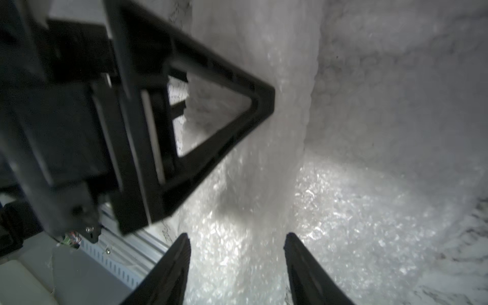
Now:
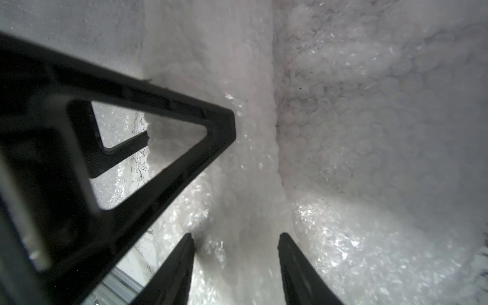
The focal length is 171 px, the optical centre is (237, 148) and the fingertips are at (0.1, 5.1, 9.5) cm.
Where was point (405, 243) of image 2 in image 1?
[407, 204]
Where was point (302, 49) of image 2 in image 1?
[344, 15]
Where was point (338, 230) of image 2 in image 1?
[350, 192]
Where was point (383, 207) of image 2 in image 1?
[394, 174]
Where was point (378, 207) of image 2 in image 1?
[390, 174]
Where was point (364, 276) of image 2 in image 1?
[367, 231]
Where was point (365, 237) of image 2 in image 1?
[373, 199]
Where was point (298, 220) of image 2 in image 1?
[315, 182]
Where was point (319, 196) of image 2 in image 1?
[337, 162]
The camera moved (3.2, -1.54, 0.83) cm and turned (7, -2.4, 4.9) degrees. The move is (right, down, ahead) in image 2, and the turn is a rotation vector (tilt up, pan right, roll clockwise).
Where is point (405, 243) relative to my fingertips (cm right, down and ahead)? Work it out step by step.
In image 1: (407, 204)
Lens distortion: small
With the camera's turn undone = (407, 204) rotated by (-7, 2.4, -4.9) degrees = (436, 215)
Parallax in x = 436 − 405 = 31 px
Pixels from centre = 436 − 237 = 199 px
Depth = (focal length × move right − pixels from centre × move ahead) / parallax = (171 × 3.2 − 199 × 0.83) / 31 = (547.2 − 165.17) / 31 = 382.03 / 31 = 12.3 cm
Right of the camera ≈ 12.1 cm
Down from the camera ≈ 6.4 cm
Offset = (right, down, depth) − fingertips = (12.1, 6.4, 12.3) − (0.1, 5.1, 9.5) = (12.0, 1.3, 2.8) cm
Between the fingers? no
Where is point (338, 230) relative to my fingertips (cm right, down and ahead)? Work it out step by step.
In image 1: (350, 192)
Lens distortion: small
With the camera's turn undone = (350, 192) rotated by (-7, 2.4, -4.9) degrees = (370, 206)
Parallax in x = 370 − 338 = 32 px
Pixels from centre = 370 − 237 = 133 px
Depth = (focal length × move right − pixels from centre × move ahead) / parallax = (171 × 3.2 − 133 × 0.83) / 32 = (547.2 − 110.39) / 32 = 436.81 / 32 = 13.7 cm
Right of the camera ≈ 8.1 cm
Down from the camera ≈ 6.1 cm
Offset = (right, down, depth) − fingertips = (8.1, 6.1, 13.7) − (0.1, 5.1, 9.5) = (8.0, 1.0, 4.2) cm
Between the fingers? no
